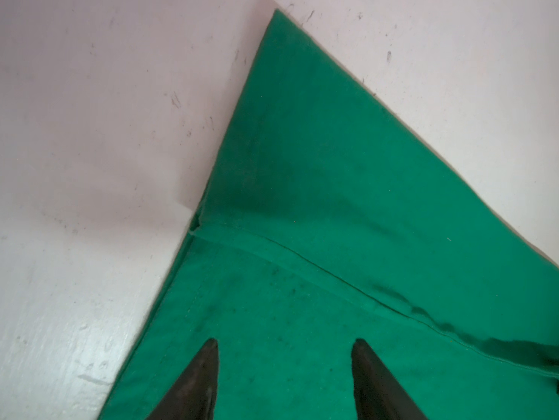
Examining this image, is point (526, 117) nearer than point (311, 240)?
No

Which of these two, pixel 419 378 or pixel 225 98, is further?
pixel 419 378

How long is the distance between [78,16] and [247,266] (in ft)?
0.43

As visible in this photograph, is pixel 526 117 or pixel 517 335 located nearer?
pixel 526 117

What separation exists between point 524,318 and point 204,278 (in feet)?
1.02

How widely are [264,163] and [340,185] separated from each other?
51mm

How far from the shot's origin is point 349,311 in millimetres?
173

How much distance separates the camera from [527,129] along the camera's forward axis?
0.22 m

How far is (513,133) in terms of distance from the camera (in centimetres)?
21.4

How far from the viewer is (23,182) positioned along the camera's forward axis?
0.358 feet

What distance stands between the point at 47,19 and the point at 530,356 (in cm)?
44.2

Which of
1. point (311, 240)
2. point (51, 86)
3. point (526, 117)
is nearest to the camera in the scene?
point (51, 86)

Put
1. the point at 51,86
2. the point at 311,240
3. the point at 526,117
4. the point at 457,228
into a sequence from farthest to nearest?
the point at 526,117 > the point at 457,228 > the point at 311,240 > the point at 51,86

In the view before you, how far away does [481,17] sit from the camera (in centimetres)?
18.7

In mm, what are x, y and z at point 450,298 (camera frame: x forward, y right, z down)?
(203, 139, 67)

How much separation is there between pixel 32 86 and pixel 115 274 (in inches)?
3.20

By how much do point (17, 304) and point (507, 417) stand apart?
416 mm

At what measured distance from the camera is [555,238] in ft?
0.83

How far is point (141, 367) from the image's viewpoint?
0.13 metres

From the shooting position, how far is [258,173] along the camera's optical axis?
14.0 cm

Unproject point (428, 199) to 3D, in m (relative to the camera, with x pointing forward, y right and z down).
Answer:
(0.183, 0.109, -0.007)

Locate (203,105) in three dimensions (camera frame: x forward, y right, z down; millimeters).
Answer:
(129, -38, -49)

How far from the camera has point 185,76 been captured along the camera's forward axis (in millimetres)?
125
